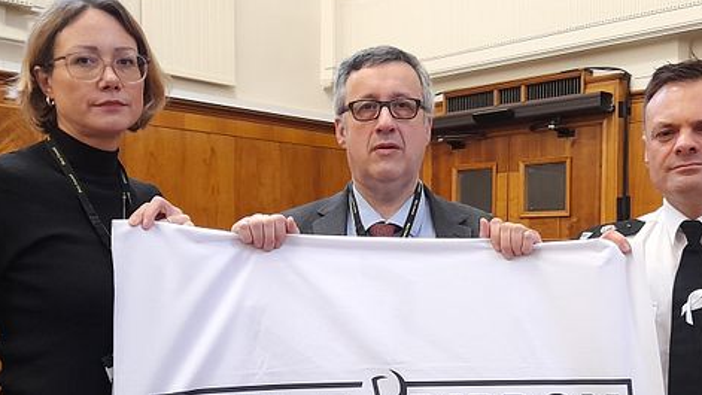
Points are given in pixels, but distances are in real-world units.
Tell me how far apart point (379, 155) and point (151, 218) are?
1.74 ft

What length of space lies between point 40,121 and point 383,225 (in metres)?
0.79

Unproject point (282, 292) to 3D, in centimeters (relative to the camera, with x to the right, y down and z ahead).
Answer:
(-14, 20, 147)

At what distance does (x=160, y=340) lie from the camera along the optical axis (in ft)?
4.51

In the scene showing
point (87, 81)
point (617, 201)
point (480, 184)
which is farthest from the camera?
point (480, 184)

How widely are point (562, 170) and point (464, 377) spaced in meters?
6.18

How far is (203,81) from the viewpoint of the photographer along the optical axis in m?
7.41

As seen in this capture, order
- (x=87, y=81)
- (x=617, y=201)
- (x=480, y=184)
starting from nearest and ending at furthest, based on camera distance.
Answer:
1. (x=87, y=81)
2. (x=617, y=201)
3. (x=480, y=184)

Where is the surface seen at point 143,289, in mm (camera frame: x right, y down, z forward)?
(-393, 176, 1360)

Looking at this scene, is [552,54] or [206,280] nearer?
[206,280]

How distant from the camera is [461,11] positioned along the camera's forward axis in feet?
25.1

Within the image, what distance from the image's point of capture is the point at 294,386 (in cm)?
142

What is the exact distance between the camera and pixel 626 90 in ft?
21.9

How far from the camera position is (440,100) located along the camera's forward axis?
27.0 ft

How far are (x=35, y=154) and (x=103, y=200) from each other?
0.14 meters

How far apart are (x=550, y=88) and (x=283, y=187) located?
10.2ft

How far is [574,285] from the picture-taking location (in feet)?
4.71

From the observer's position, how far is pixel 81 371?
4.17ft

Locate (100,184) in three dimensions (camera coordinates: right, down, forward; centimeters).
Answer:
(-48, -3, 137)

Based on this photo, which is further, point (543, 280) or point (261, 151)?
point (261, 151)

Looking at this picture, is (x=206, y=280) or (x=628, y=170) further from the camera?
(x=628, y=170)

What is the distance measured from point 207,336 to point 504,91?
6.65 metres

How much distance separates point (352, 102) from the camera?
1652 millimetres
